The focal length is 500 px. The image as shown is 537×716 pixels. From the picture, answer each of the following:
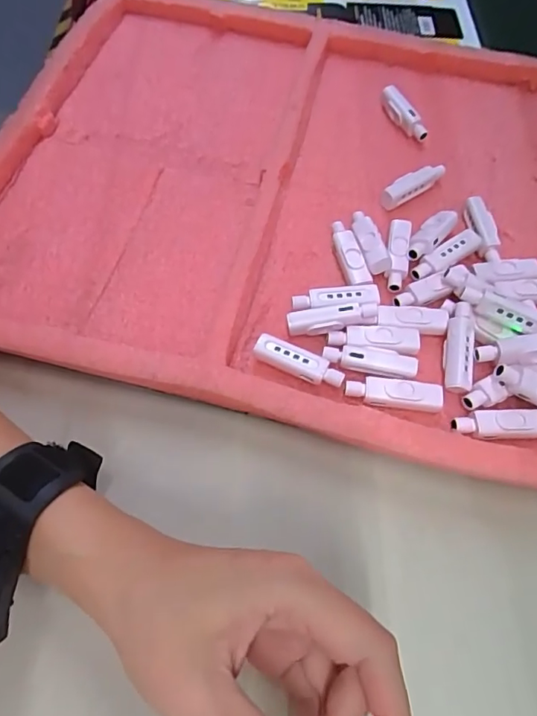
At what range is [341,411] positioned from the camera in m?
0.279

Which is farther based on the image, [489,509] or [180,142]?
[180,142]

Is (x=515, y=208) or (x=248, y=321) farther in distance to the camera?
(x=515, y=208)

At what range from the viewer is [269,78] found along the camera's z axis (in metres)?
0.433

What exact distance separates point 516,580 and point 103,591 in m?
0.209

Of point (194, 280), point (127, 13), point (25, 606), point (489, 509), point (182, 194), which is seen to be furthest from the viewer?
point (127, 13)

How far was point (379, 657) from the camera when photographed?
0.588 ft

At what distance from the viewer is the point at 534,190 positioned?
0.394 meters

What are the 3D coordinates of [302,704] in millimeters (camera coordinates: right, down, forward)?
(14, 148, 215)

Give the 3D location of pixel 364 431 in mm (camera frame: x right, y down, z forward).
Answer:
(53, 40, 274)

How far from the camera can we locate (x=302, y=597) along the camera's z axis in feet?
0.615

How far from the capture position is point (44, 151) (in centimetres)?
38.8

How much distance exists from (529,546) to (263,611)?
171 millimetres

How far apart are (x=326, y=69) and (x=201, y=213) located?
0.636 feet

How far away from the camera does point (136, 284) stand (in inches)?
13.15

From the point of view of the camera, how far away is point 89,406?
309mm

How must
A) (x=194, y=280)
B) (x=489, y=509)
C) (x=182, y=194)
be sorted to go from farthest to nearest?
1. (x=182, y=194)
2. (x=194, y=280)
3. (x=489, y=509)

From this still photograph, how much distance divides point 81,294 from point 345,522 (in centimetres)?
21.7

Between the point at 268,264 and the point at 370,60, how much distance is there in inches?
10.06

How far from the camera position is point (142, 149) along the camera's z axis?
1.285 ft

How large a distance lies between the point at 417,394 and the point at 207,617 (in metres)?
0.168

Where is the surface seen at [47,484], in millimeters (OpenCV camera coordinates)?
(-100, 57, 227)

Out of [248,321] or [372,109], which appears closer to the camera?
[248,321]
